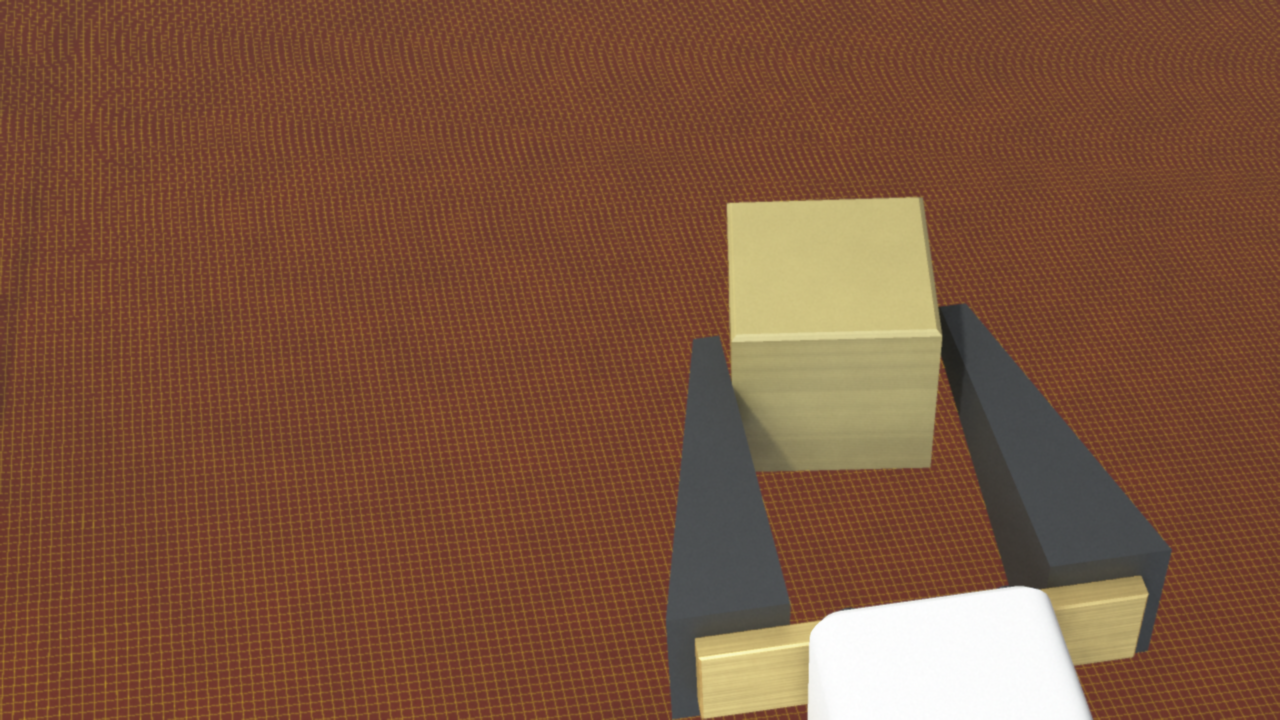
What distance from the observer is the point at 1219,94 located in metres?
2.387

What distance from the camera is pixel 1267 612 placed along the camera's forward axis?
172.3 centimetres

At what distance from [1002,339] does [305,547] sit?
75.7 centimetres

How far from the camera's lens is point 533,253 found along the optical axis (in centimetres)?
204.1

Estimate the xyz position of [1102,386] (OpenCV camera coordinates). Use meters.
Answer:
(0.469, 0.027, 1.944)

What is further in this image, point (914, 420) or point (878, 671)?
point (914, 420)

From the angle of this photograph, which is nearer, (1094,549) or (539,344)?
(1094,549)

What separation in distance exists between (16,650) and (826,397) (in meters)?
1.270

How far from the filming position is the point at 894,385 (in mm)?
467

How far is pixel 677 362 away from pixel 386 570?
399 mm

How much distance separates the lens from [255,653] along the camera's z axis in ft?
5.256

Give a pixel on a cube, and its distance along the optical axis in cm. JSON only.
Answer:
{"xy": [834, 333], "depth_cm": 45.6}

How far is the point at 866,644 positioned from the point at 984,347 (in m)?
0.107

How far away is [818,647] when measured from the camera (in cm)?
39.8

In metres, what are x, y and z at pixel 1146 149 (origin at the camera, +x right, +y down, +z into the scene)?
(0.603, -0.251, 2.280)

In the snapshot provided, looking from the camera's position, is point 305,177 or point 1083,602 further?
point 305,177

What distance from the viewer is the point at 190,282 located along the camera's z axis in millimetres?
1962

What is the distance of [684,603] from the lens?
1.347 feet
